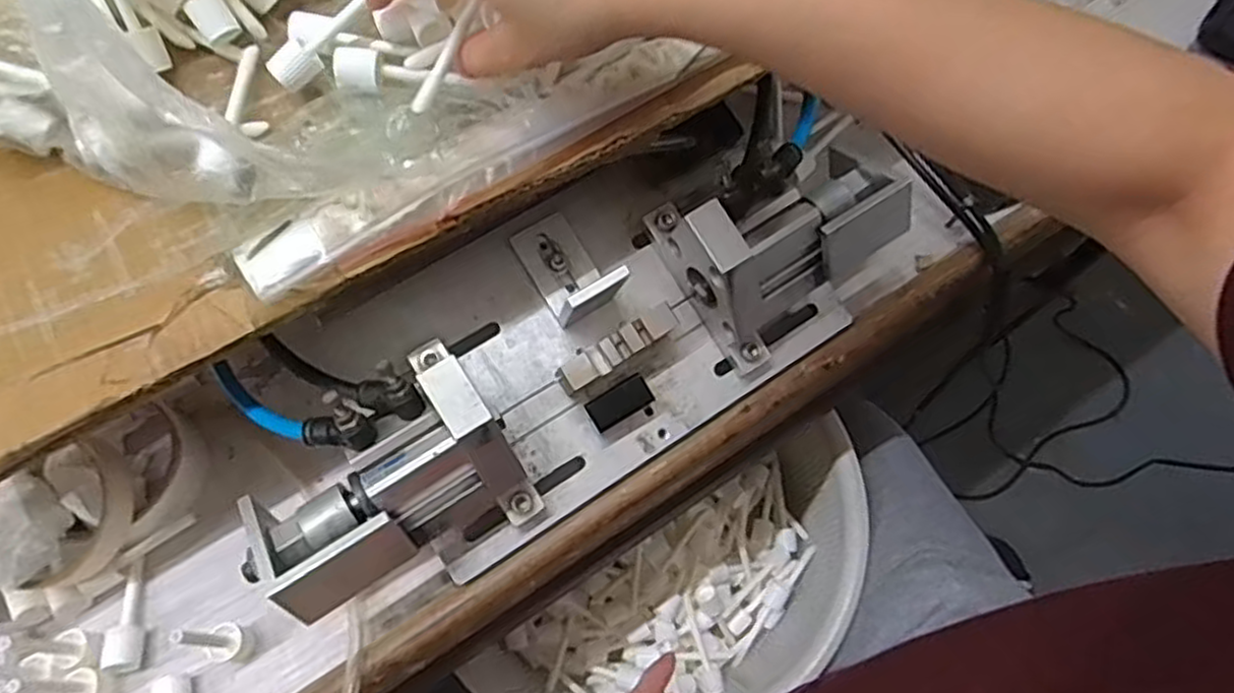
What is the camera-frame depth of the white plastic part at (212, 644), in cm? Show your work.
Edges: (170, 641), (255, 641)
Physical span across the view ≈ 4.2 cm
Apparent span = 255 - 170 = 85 px
Focal length ≈ 750 px
Depth = focal length · physical span / apparent span = 750 · 4.2 / 85 = 37.1 cm
